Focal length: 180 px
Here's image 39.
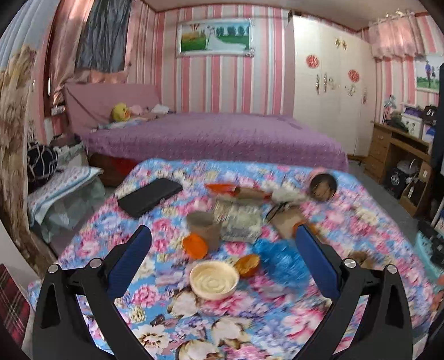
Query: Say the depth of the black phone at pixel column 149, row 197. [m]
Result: ~0.360 m
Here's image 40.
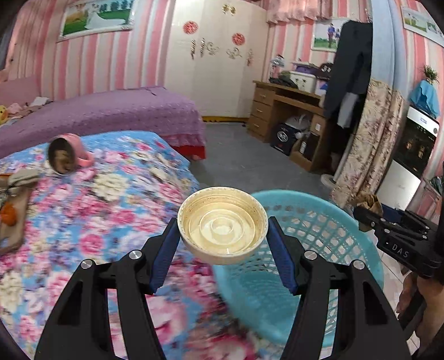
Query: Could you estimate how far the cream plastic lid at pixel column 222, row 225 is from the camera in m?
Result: ~0.114 m
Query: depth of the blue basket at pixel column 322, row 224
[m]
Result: ~0.275 m
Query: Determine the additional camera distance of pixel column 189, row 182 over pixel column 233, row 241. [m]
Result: ~0.316 m
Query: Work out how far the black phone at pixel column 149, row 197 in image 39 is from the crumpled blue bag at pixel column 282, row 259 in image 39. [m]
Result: ~0.292 m
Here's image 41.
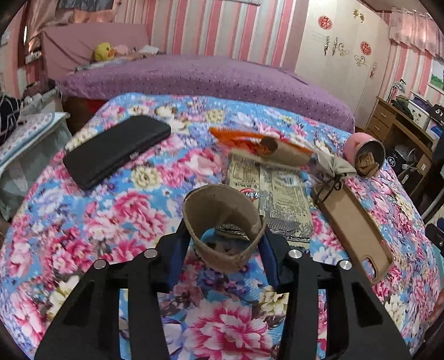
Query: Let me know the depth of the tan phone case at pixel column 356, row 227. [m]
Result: ~0.162 m
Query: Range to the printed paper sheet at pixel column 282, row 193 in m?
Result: ~0.179 m
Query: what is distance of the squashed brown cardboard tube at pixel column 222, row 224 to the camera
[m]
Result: ~0.132 m
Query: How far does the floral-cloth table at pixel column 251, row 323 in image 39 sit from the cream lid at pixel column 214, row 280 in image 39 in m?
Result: ~0.076 m
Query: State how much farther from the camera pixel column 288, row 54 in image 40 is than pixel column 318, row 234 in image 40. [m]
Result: ~1.667 m
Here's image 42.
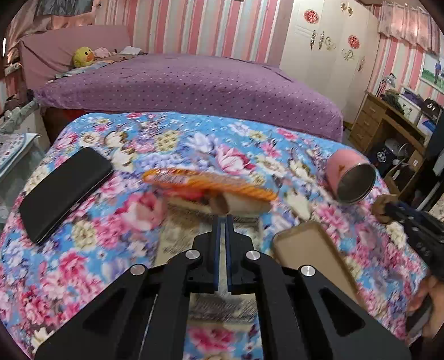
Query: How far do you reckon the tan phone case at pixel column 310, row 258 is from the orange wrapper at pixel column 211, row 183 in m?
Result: ~0.131 m
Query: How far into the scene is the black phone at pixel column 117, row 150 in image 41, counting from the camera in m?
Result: ~0.184 m
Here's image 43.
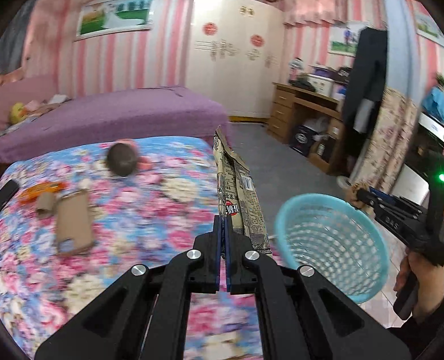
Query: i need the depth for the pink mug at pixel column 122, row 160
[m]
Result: ~0.318 m
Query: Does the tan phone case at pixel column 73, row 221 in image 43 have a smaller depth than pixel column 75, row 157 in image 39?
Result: yes
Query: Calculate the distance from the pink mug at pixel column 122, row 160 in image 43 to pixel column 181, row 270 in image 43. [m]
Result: ~0.322 m
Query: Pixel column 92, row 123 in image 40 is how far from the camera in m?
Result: ~0.730 m
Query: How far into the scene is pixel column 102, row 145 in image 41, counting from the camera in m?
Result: ~0.184 m
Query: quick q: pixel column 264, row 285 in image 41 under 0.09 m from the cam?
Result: no
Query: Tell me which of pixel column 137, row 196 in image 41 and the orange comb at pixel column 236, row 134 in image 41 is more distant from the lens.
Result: the orange comb at pixel column 236, row 134 in image 41
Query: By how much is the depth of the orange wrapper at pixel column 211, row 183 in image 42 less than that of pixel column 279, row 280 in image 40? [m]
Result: 0.198 m
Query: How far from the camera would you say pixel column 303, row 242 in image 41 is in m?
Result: ~0.143 m
